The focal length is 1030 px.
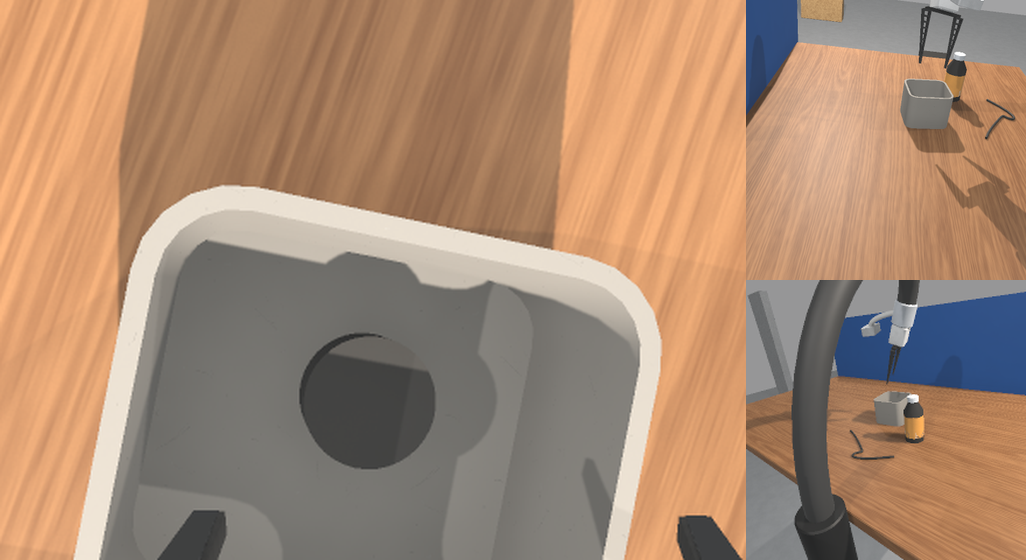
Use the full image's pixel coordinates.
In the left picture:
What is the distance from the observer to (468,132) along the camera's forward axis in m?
0.292

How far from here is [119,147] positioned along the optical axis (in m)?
0.281

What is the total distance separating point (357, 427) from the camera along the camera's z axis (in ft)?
0.869

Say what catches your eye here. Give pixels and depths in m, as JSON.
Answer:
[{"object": "bin", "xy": [409, 547], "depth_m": 0.287}, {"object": "cap", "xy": [366, 402], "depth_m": 0.265}]

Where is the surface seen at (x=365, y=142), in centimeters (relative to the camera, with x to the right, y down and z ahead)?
(-0.2, -3.8, 28.9)

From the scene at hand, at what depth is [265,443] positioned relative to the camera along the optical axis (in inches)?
11.10

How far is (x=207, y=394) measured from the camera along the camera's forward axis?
0.919 feet

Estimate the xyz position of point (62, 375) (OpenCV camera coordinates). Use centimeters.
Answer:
(-8.2, 2.6, 27.8)

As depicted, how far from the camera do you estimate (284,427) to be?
0.927 ft

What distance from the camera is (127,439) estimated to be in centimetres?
21.0

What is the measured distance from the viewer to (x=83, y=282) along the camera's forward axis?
0.279m
